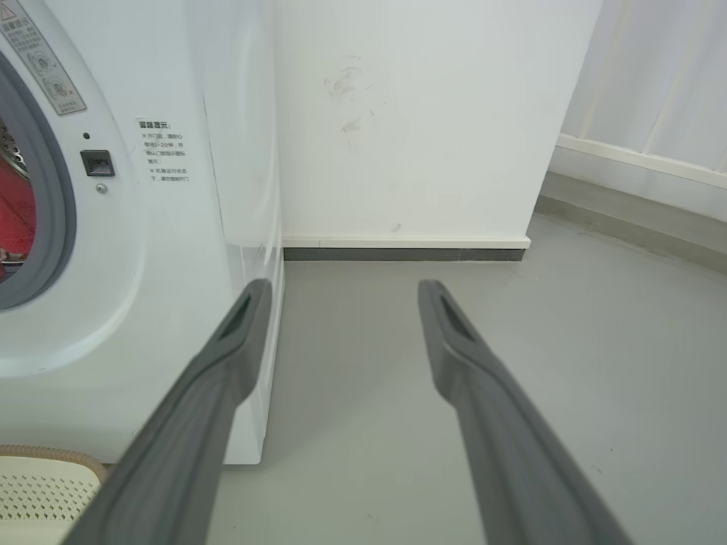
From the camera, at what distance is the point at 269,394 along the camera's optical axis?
2.086 ft

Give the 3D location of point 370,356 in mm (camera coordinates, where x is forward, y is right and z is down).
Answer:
(775, 14, 173)

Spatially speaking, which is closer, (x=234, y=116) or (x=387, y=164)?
(x=234, y=116)

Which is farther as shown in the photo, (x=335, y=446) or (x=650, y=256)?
(x=650, y=256)

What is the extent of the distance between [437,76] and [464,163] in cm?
21.5

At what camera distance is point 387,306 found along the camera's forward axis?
910mm

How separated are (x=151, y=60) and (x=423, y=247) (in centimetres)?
86.2

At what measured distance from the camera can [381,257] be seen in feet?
3.488

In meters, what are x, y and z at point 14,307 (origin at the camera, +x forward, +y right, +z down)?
(0.368, -0.377, 0.038)

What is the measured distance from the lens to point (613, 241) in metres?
1.241

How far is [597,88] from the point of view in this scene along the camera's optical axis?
51.48 inches

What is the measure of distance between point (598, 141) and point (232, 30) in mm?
1446

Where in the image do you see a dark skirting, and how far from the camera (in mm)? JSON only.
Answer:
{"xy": [401, 254], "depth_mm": 1059}

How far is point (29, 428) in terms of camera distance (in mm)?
455

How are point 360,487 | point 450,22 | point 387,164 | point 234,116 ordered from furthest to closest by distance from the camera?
1. point 387,164
2. point 450,22
3. point 360,487
4. point 234,116

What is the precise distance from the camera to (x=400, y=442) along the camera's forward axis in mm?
628

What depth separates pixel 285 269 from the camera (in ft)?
3.319

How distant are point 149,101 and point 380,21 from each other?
644mm
